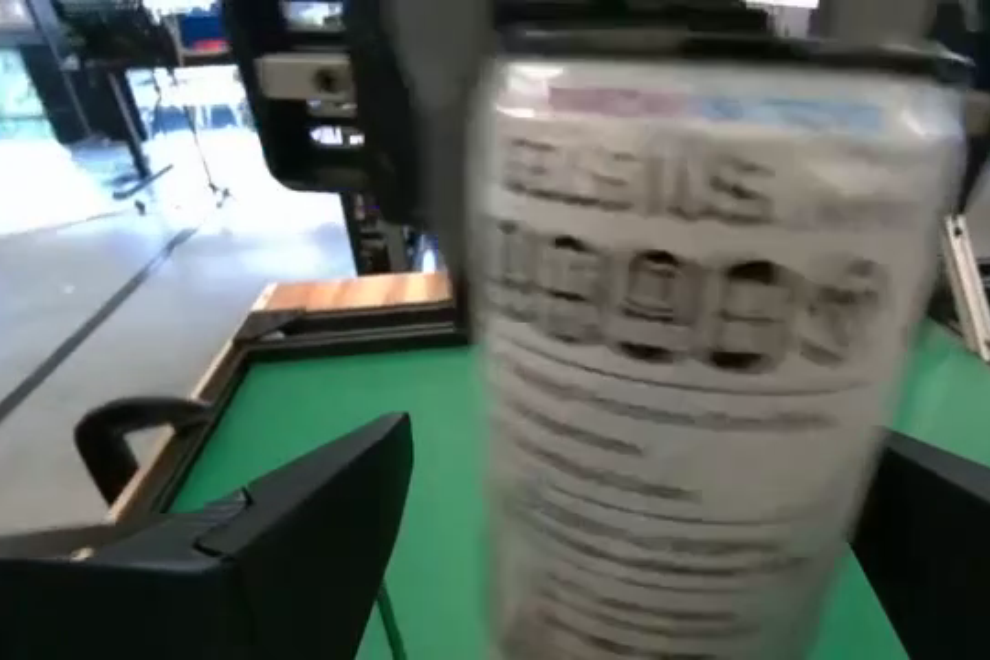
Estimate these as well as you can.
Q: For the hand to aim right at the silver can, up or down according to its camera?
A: up
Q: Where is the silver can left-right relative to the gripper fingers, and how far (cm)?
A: right: 0.9 cm
